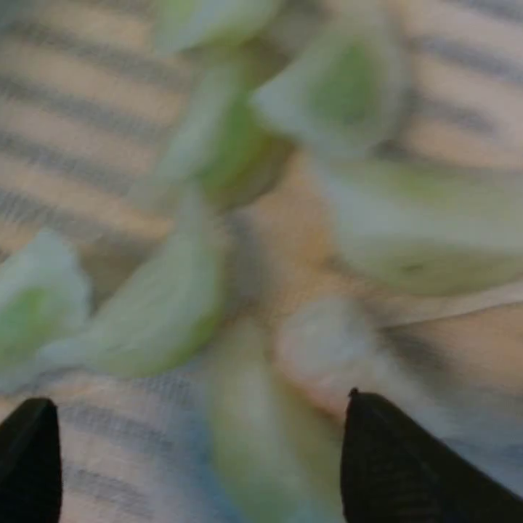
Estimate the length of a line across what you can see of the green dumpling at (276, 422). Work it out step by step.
Real span ≈ 2.5 cm
Endpoints: (209, 431), (324, 416)
Span in the image = √((324 − 209)² + (431 − 416)²) = 116 px
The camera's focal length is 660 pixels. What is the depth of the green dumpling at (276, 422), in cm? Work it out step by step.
Distance = focal length × real span ÷ span in the image = 660 × 2.5 ÷ 116 = 14.2 cm
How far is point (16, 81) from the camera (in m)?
0.147
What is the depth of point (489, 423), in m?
0.144
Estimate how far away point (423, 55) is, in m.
0.141
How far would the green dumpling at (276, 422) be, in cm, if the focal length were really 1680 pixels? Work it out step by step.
Distance = focal length × real span ÷ span in the image = 1680 × 2.5 ÷ 116 = 36.2 cm
